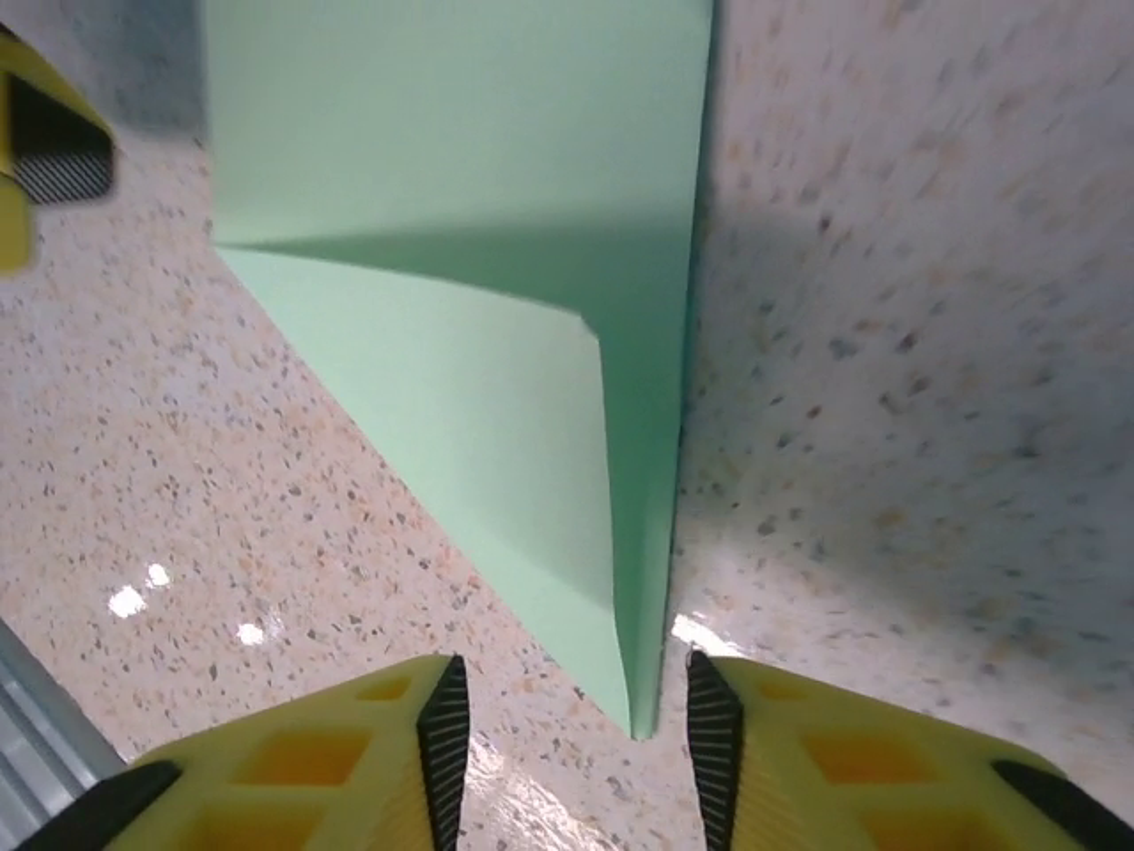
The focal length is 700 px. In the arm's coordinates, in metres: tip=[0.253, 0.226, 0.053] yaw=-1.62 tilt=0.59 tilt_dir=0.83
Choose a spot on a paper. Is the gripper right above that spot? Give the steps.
Paper: pixel (461, 265)
Where the gripper would land: (691, 588)
Error right in the image ≈ -0.050 m
Error up in the image ≈ 0.066 m
Image right, in the arm's axes = (cos(yaw), sin(yaw)) = (cos(-1.62), sin(-1.62)) = (-0.049, -0.999)
Image up, in the arm's axes = (-sin(yaw), cos(yaw)) = (0.999, -0.049)
Move = error right × image right + error up × image up = -0.050 × (-0.049, -0.999) + 0.066 × (0.999, -0.049) = (0.068, 0.047) m
Goal = tip + move = (0.253, 0.226) + (0.068, 0.047) = (0.321, 0.273) m
Distance to move = √(0.068² + 0.047²) = 0.083 m
Lined up (within 0.02 m)? 0.083 ≥ 0.02, so no
